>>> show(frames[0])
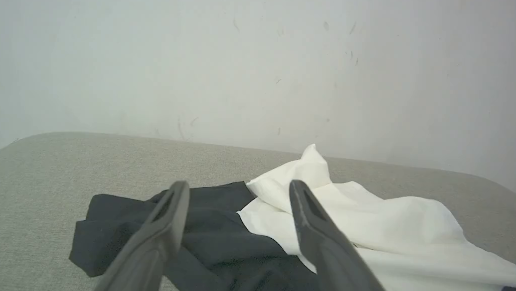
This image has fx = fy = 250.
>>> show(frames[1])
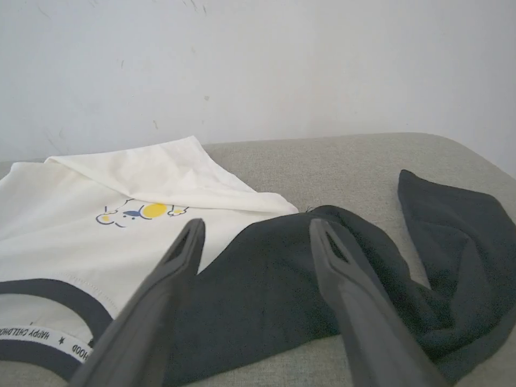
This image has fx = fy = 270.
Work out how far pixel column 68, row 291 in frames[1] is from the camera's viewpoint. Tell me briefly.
About 19.6 centimetres.

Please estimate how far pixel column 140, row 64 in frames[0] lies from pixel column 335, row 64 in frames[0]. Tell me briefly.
They're about 44.9 centimetres apart.

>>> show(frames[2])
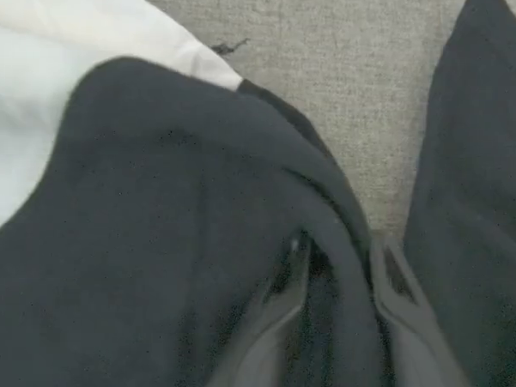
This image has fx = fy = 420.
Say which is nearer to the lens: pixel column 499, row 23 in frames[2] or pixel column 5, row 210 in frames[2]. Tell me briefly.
That's pixel column 5, row 210 in frames[2].

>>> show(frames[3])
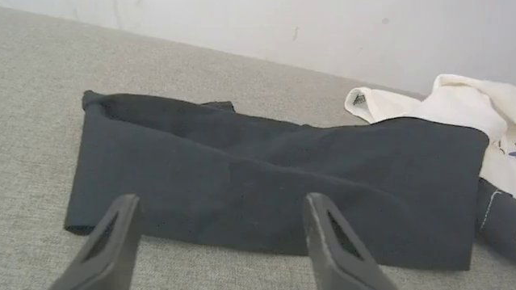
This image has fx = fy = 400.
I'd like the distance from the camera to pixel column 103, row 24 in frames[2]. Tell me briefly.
Pixel column 103, row 24 in frames[2] sits about 14.4 centimetres away.

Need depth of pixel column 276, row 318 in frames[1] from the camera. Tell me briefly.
Close to 18.0 centimetres.

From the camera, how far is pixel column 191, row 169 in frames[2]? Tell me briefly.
Estimated at 12.6 centimetres.

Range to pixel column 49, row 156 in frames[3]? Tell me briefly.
22.1 centimetres.

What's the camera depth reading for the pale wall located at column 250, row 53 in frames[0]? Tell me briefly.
I'd estimate 56.6 centimetres.

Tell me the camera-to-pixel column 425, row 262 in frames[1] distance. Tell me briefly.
20.3 centimetres.

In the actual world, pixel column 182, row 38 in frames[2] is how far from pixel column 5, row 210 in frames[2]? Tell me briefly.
Just about 7.4 centimetres.

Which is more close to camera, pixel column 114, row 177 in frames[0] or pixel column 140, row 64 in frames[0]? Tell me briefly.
I'd say pixel column 114, row 177 in frames[0].

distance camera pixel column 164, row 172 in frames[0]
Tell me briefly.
About 36.2 centimetres from the camera.

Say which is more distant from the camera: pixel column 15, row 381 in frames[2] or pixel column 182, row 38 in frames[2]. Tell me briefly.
I think pixel column 182, row 38 in frames[2].

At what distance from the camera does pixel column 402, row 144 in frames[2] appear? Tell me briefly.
It's roughly 15.1 centimetres from the lens.

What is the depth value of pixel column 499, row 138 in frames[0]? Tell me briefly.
The depth is 74.0 centimetres.

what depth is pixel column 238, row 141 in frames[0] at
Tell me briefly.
Looks like 66.1 centimetres.

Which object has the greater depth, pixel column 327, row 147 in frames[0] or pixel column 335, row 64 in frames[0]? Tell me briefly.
Pixel column 327, row 147 in frames[0] is further away.

